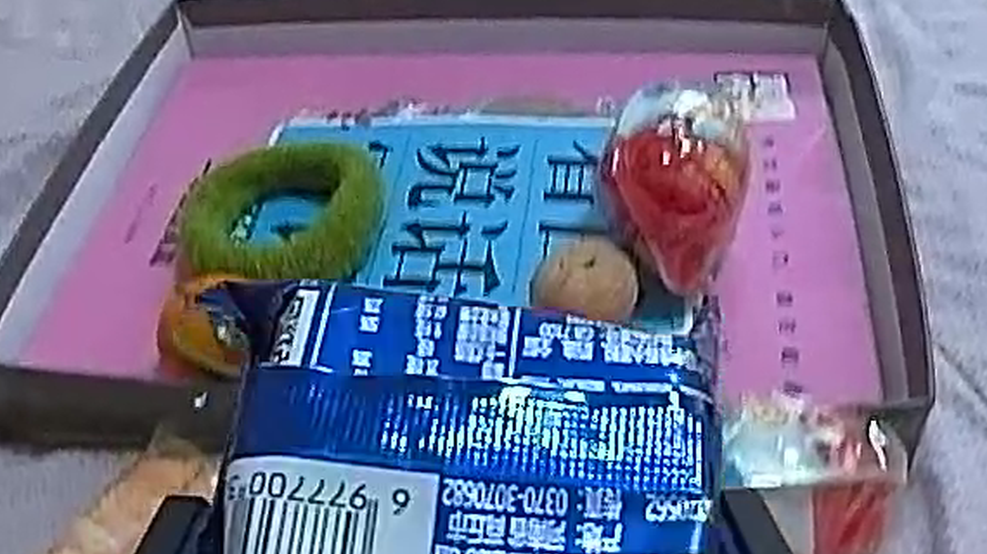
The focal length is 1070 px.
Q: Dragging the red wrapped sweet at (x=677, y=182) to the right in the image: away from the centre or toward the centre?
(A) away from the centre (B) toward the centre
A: A
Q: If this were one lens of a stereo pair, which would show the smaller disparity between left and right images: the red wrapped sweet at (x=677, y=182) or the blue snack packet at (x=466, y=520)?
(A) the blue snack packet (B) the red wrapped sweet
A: B
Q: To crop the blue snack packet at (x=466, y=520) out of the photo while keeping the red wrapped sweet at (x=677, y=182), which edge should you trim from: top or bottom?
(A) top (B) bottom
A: B
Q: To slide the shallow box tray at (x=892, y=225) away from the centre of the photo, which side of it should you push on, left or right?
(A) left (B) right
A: A
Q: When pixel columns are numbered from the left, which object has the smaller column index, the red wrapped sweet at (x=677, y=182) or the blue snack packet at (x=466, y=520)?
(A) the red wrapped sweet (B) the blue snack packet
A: B
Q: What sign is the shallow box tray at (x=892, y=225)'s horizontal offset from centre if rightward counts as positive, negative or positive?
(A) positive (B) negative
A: A
